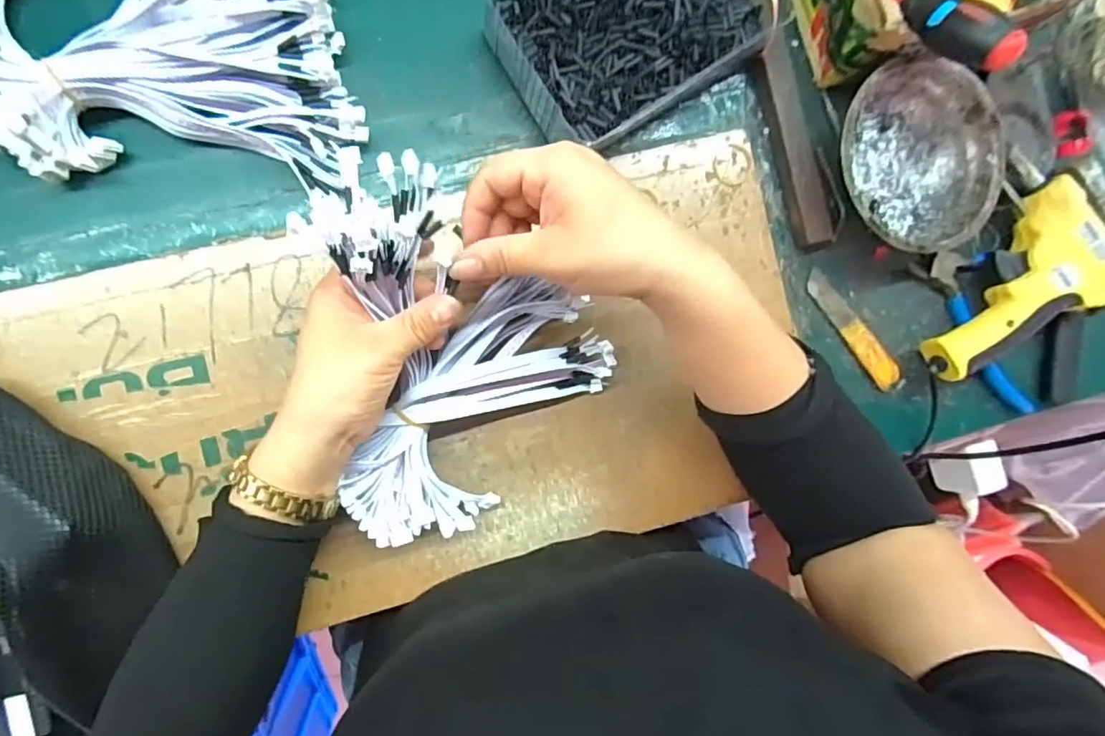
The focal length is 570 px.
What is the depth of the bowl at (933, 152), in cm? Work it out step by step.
Edges: (922, 51), (922, 255)
Real span across the line of sight ≈ 14.2 cm
Span in the image = 255 - 51 = 204 px
Depth = focal length · real span / span in the image = 570 · 14.2 / 204 = 39.7 cm
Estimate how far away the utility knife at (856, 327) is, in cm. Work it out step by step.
Edges: (809, 273), (898, 387)
Real span across the line of sight ≈ 10.6 cm
Span in the image = √((898 - 809)² + (387 - 273)²) = 145 px
Depth = focal length · real span / span in the image = 570 · 10.6 / 145 = 41.7 cm
